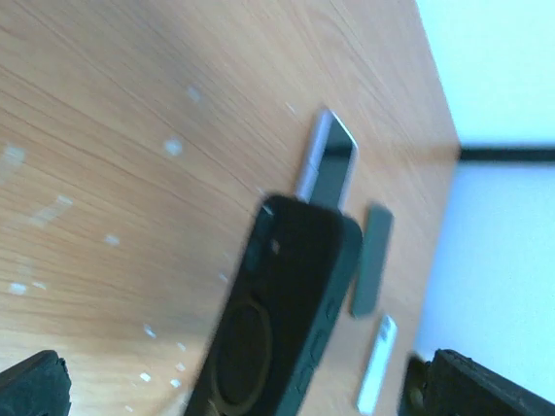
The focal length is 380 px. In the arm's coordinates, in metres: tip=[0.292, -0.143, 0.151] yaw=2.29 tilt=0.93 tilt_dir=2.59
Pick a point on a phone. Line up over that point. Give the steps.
Phone: at (277, 321)
Going straight down, the gripper lands at: (16, 273)
Gap right in the picture ≈ 0.059 m
Gap up in the picture ≈ -0.015 m
Picture right, in the arm's axes = (cos(yaw), sin(yaw)) = (cos(2.29), sin(2.29)) = (-0.659, 0.752)
Picture up, in the arm's axes = (-sin(yaw), cos(yaw)) = (-0.752, -0.659)
Move = gap right · picture right + gap up · picture up = 0.059 · (-0.659, 0.752) + (-0.015) · (-0.752, -0.659) = (-0.028, 0.054) m
New position = tip + move = (0.292, -0.143) + (-0.028, 0.054) = (0.264, -0.089) m
Distance to move = √((-0.028)² + 0.054²) = 0.061 m
Lined up to begin with (within 0.02 m)? 0.061 ≥ 0.02, so no
